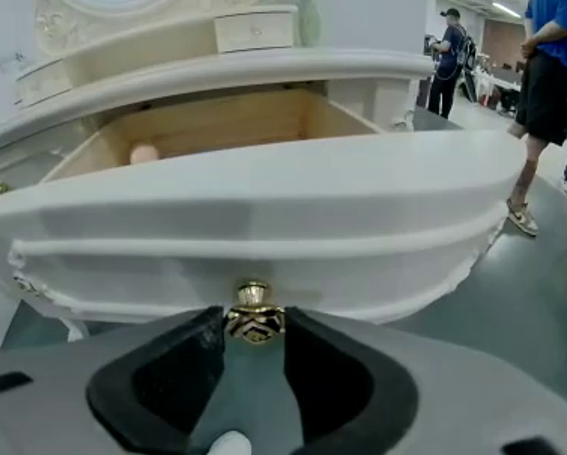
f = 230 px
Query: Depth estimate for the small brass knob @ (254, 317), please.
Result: Close to 10.5cm.
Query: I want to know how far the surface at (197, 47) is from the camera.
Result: Estimated at 43.8cm.
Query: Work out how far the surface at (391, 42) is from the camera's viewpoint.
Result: Close to 56.8cm.
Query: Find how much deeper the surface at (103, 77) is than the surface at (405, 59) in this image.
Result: The surface at (103, 77) is farther by 17.0cm.
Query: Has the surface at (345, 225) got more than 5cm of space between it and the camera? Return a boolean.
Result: true
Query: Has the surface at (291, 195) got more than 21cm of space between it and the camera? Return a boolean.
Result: false
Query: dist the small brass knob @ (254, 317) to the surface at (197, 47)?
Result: Close to 62.9cm.
